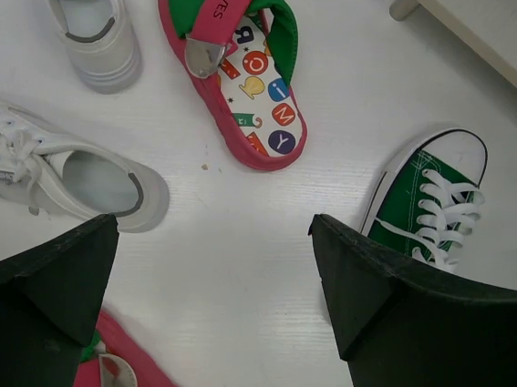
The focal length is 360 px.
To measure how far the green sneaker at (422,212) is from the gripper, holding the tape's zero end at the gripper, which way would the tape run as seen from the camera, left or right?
Right
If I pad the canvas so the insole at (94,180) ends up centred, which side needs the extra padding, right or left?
Left
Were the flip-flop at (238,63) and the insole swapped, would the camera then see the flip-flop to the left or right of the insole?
Left
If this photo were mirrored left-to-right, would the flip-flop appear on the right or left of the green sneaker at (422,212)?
Right
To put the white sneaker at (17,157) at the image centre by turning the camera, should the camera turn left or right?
Left
